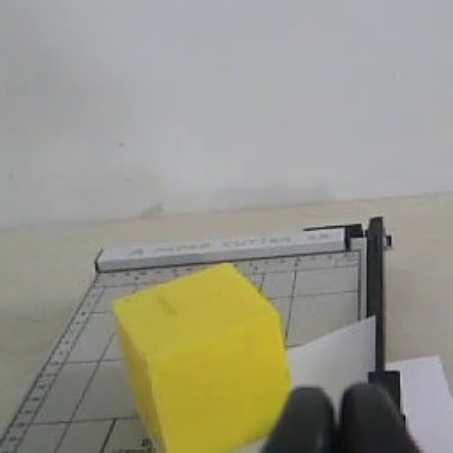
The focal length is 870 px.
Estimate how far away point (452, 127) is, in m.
0.68
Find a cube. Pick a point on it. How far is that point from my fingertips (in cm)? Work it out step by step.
Where the fingertips would meet: at (336, 445), depth ≈ 12.0 cm
Cube: at (200, 332), depth ≈ 37.4 cm
Forward = object depth − fingertip depth = 37.4 − 12.0 = 25.4 cm
Right of the fingertips ≈ -6.0 cm
Down from the fingertips ≈ 1.9 cm
Straight-line distance = √(forward² + right² + down²) = √(25.4² + (-6.0)² + 1.9²) = 26.2 cm
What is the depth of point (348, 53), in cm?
65.6
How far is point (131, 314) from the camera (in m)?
0.39
